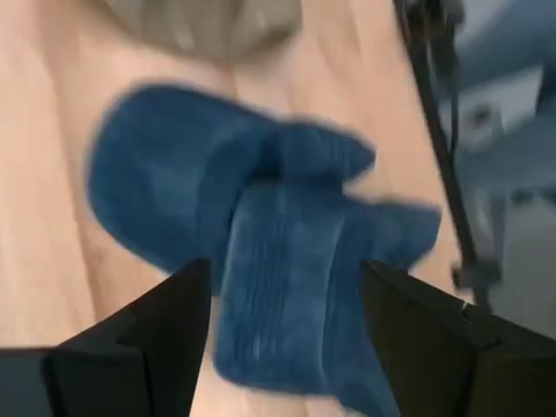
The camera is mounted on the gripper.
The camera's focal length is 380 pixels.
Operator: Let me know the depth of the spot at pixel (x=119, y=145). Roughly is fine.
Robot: 23cm
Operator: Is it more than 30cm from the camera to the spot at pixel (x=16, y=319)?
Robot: Nope
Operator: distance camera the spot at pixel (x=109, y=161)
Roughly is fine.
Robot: 23cm
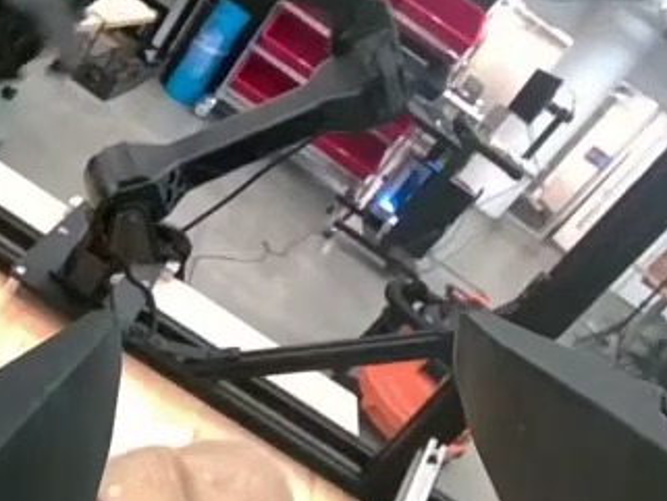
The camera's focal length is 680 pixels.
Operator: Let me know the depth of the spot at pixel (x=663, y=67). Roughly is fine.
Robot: 465cm
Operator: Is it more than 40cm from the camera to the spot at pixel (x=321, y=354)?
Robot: Yep
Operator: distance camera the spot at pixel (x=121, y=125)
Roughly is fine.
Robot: 338cm
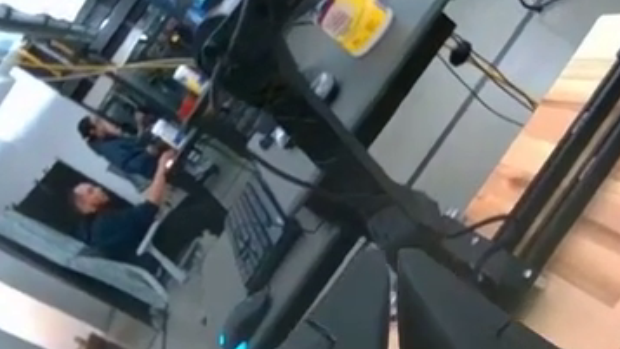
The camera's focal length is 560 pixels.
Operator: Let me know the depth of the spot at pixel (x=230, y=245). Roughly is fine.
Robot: 129cm
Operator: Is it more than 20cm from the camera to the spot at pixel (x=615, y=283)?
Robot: Yep
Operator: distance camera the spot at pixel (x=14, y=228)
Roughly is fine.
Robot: 462cm
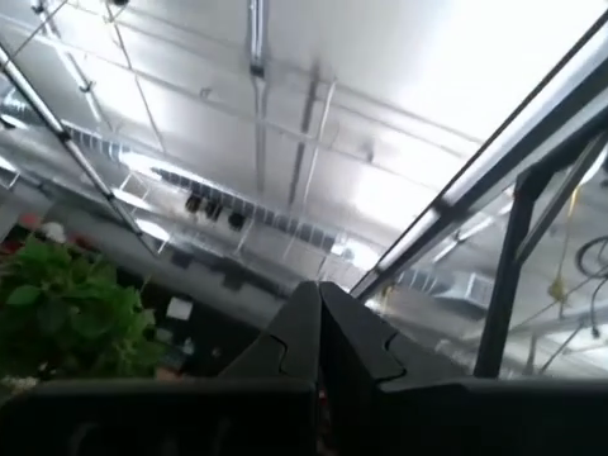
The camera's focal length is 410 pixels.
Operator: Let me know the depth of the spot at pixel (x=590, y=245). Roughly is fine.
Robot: 250cm
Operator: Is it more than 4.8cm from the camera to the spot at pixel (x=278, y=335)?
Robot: Yep
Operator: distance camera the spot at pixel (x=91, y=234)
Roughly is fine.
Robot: 514cm
